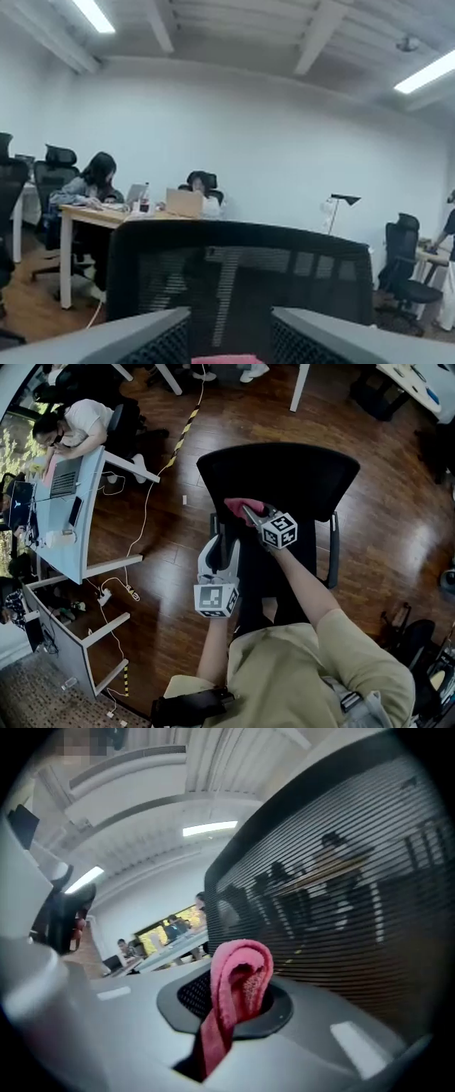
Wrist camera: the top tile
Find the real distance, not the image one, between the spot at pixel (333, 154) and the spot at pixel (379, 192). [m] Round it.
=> 0.84
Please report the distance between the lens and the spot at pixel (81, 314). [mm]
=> 1198
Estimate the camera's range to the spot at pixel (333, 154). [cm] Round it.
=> 264
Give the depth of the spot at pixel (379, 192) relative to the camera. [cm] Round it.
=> 262
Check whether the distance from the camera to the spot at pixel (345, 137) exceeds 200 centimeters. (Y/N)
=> Y.
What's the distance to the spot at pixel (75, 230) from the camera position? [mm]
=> 1342
